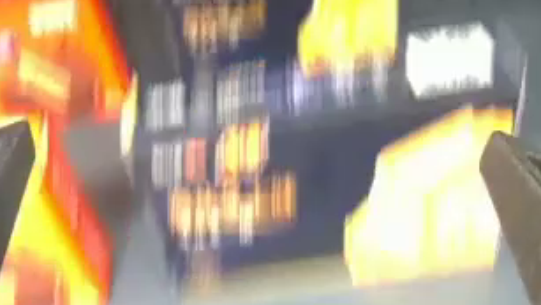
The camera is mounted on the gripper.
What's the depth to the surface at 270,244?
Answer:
280 millimetres.
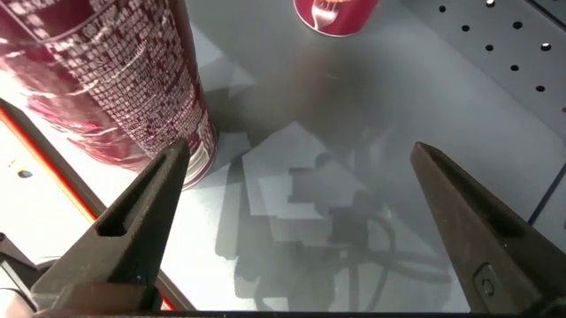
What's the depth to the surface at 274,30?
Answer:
242 millimetres.
